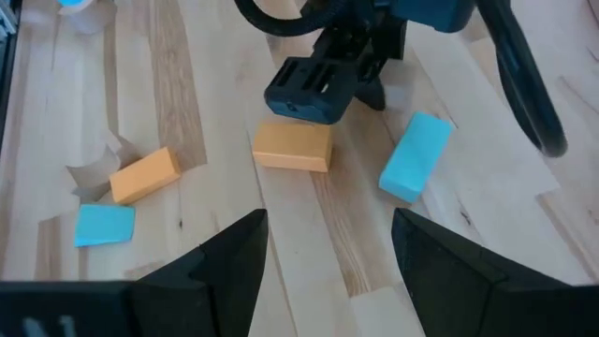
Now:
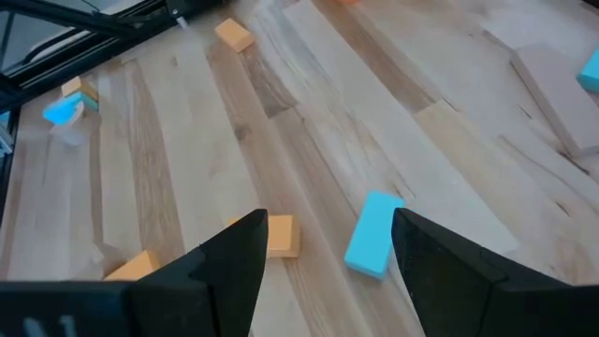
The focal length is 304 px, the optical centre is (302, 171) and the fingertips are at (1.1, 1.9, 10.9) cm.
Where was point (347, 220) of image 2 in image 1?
[384, 146]
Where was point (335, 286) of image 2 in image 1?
[363, 204]
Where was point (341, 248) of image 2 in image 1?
[373, 170]
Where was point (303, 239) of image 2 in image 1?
[334, 157]
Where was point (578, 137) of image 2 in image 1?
out of view
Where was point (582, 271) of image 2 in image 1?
out of view
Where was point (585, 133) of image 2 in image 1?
out of view
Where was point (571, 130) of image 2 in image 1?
out of view
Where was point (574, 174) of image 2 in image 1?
out of view
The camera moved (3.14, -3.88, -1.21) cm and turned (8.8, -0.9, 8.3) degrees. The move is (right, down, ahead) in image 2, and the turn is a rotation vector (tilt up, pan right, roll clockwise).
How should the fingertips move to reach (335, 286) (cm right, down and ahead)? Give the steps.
In image 1: (363, 204)
Lens distortion: small
Without the rotation = (363, 204) rotated by (-8.8, 0.9, -8.3) degrees = (377, 243)
Disparity in y = 243 - 286 = -43 px
Pixels from centre = 243 - 171 = 72 px
Depth = (focal length * move down - pixels from centre * move ahead) / disparity = (304 * (-3.88) - 72 * (-1.21)) / (-43) = (-1179.52 - (-87.12)) / (-43) = -1092.4 / (-43) = 25.4 cm
Right of the camera = (x - centre x) * depth / focal length = (335 - 302) * 25.4 / 304 = 2.8 cm
Down from the camera = (y - centre y) * depth / focal length = (286 - 171) * 25.4 / 304 = 9.6 cm
Offset = (right, down, depth) - fingertips = (2.8, 9.6, 25.4) - (1.1, 1.9, 10.9) = (1.7, 7.7, 14.5) cm
If I closed now, would that point be between the fingertips? no
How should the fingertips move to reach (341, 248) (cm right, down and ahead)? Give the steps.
In image 1: (373, 170)
Lens distortion: small
Without the rotation = (373, 170) rotated by (-8.8, 0.9, -8.3) degrees = (381, 206)
Disparity in y = 206 - 248 = -42 px
Pixels from centre = 206 - 171 = 35 px
Depth = (focal length * move down - pixels from centre * move ahead) / disparity = (304 * (-3.88) - 35 * (-1.21)) / (-42) = (-1179.52 - (-42.35)) / (-42) = -1137.17 / (-42) = 27.1 cm
Right of the camera = (x - centre x) * depth / focal length = (341 - 302) * 27.1 / 304 = 3.5 cm
Down from the camera = (y - centre y) * depth / focal length = (248 - 171) * 27.1 / 304 = 6.9 cm
Offset = (right, down, depth) - fingertips = (3.5, 6.9, 27.1) - (1.1, 1.9, 10.9) = (2.4, 5.0, 16.2) cm
If I closed now, would that point be between the fingertips? no
